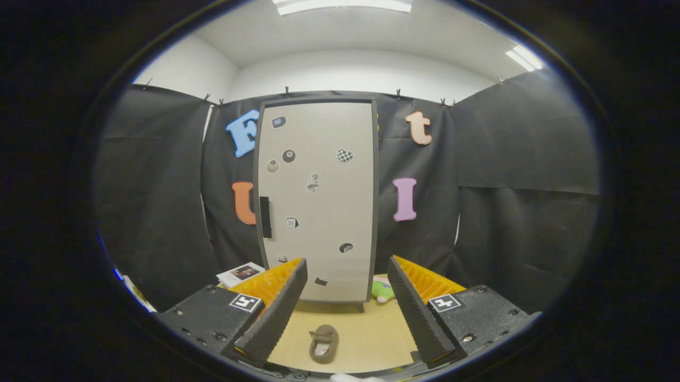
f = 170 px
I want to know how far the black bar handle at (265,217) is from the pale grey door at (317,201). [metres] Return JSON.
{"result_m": 0.17}
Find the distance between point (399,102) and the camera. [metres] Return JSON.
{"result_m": 1.02}
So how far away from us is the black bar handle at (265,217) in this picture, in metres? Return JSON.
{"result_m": 0.48}
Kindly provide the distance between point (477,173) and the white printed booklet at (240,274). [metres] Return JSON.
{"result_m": 1.49}
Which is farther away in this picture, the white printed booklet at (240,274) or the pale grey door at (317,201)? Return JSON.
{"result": "white printed booklet"}
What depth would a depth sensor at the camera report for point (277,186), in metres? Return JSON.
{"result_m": 0.48}
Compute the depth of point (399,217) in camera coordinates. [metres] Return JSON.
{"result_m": 1.06}
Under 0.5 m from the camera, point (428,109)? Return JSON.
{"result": false}
